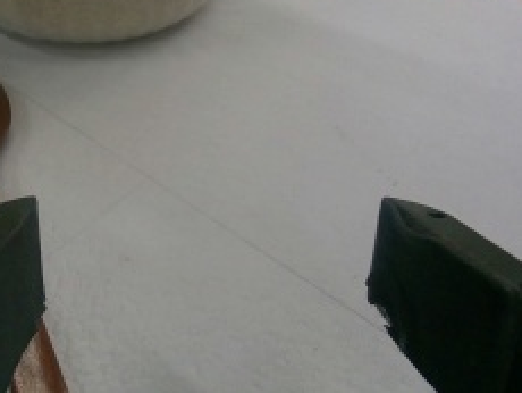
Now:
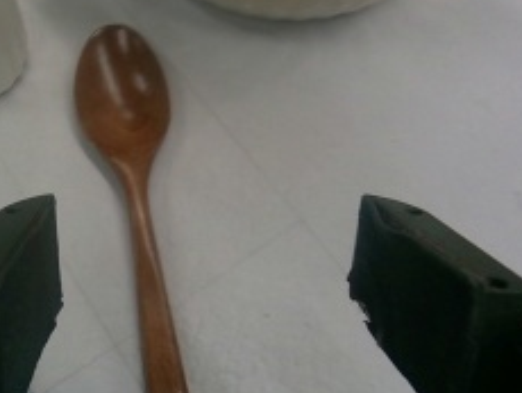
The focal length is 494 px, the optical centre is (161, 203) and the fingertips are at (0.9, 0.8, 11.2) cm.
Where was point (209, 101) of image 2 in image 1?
[50, 107]
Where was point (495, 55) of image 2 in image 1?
[294, 46]
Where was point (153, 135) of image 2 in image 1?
out of view
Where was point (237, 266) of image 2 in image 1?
[91, 225]
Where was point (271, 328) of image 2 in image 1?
[133, 269]
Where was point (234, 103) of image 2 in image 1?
[74, 106]
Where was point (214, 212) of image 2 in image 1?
[64, 187]
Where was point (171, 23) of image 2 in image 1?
[8, 62]
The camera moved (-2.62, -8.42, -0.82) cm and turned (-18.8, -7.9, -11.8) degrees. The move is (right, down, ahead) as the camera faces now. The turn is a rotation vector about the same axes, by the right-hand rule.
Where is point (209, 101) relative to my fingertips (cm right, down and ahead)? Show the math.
Same point in image 1: (50, 107)
Lens distortion: small
With the camera's turn undone = (50, 107) rotated by (18.8, 7.9, 11.8) degrees = (152, -92)
Disparity in y = -92 − 101 = -193 px
Pixels from centre = -92 − 203 = -295 px
Depth = (focal length × move down − pixels from centre × move ahead) ÷ disparity = (494 × (-8.42) − (-295) × (-0.82)) ÷ (-193) = (-4159.48 − 241.9) ÷ (-193) = -4401.38 ÷ (-193) = 22.8 cm
Right of the camera = (x − centre x) × depth ÷ focal length = (209 − 161) × 22.8 ÷ 494 = 2.2 cm
Down from the camera = (y − centre y) × depth ÷ focal length = (101 − 203) × 22.8 ÷ 494 = -4.7 cm
Offset = (right, down, depth) − fingertips = (2.2, -4.7, 22.8) − (0.9, 0.8, 11.2) = (1.3, -5.5, 11.6) cm
Would the fingertips close on that exact spot? no
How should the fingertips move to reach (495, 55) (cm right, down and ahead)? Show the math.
Same point in image 1: (294, 46)
Lens distortion: small
With the camera's turn undone = (294, 46) rotated by (18.8, 7.9, 11.8) degrees = (459, -128)
Disparity in y = -128 − 55 = -183 px
Pixels from centre = -128 − 203 = -331 px
Depth = (focal length × move down − pixels from centre × move ahead) ÷ disparity = (494 × (-8.42) − (-331) × (-0.82)) ÷ (-183) = (-4159.48 − 271.42) ÷ (-183) = -4430.9 ÷ (-183) = 24.2 cm
Right of the camera ≈ 16.6 cm
Down from the camera ≈ -7.3 cm
Offset = (right, down, depth) − fingertips = (16.6, -7.3, 24.2) − (0.9, 0.8, 11.2) = (15.7, -8.1, 13.0) cm
Would the fingertips close on that exact spot? no
